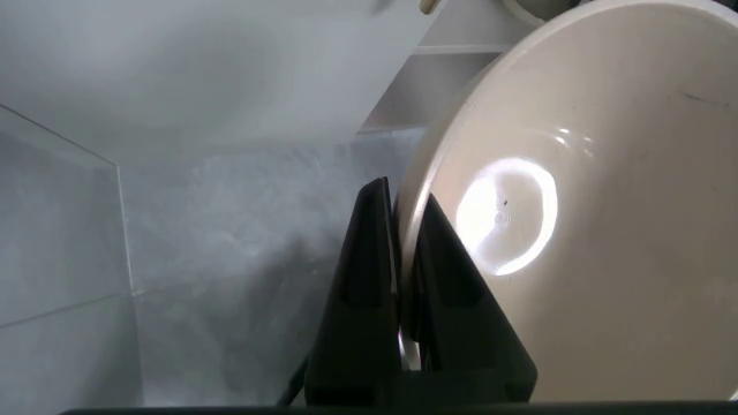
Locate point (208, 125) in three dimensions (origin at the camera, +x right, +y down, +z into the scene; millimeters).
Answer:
(-215, -120, 508)

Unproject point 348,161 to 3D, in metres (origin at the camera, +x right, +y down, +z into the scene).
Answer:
(-0.041, -0.115, 0.840)

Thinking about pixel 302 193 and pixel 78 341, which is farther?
pixel 302 193

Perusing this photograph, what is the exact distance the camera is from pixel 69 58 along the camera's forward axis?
0.977ft

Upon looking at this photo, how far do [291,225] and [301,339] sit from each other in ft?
0.780

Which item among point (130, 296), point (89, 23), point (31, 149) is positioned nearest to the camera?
point (89, 23)

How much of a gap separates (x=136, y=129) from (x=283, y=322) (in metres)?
0.461

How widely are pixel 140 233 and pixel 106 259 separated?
103 mm

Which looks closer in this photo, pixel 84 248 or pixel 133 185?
pixel 84 248

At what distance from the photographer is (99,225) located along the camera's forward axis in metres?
0.612

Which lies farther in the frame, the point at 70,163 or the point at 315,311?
the point at 315,311

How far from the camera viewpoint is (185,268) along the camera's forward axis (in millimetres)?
737

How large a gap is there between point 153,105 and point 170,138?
12.9cm

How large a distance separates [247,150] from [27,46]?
40.4 cm

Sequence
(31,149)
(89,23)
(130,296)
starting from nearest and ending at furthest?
(89,23) → (31,149) → (130,296)

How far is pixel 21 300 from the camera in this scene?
0.404 metres

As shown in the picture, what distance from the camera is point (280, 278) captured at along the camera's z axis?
0.782 m

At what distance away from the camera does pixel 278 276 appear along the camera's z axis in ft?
2.561

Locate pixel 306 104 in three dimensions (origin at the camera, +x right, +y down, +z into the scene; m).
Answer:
(-0.080, -0.144, 0.495)

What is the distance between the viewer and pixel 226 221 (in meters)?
0.762

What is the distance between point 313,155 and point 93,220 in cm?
41.2

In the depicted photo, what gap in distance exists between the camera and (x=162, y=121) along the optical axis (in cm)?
46.4

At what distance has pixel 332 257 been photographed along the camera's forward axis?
815 millimetres
